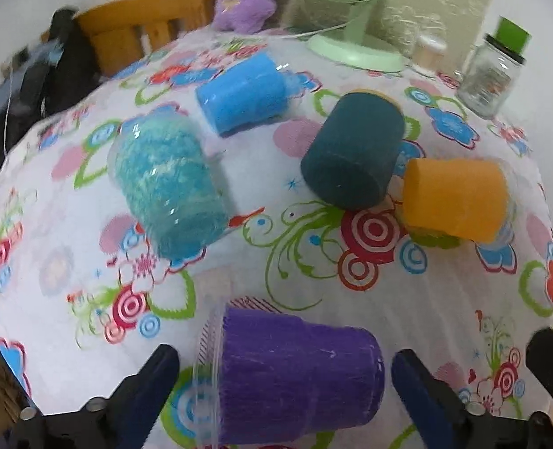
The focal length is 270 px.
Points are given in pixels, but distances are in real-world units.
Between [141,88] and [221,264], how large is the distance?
1.061 feet

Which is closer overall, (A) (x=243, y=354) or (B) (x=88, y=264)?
(A) (x=243, y=354)

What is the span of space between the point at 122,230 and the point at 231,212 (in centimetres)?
9.1

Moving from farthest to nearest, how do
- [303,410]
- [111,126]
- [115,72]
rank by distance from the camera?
[115,72] > [111,126] > [303,410]

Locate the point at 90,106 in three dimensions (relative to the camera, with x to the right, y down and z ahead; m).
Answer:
(-0.280, -0.194, 0.321)

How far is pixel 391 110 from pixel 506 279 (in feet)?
0.585

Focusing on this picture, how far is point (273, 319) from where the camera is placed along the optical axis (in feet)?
0.342

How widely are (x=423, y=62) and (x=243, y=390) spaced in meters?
0.535

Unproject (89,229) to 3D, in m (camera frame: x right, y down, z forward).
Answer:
(-0.162, -0.003, 0.199)

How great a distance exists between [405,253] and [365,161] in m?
0.074

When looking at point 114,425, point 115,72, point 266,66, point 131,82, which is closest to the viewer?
point 114,425

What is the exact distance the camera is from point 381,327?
157 millimetres

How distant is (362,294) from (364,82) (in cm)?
30.5

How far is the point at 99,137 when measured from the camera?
0.273m

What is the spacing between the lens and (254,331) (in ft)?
0.312

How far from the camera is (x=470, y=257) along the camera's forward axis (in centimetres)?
18.7

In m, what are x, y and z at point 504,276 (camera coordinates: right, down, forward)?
(0.204, 0.036, 0.178)

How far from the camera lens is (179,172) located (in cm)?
15.3

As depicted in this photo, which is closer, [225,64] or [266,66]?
[266,66]

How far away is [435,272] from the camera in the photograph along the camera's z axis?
0.179 meters

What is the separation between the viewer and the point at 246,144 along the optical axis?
24.9cm

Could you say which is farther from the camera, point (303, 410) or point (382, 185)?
point (382, 185)

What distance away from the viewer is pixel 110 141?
264mm
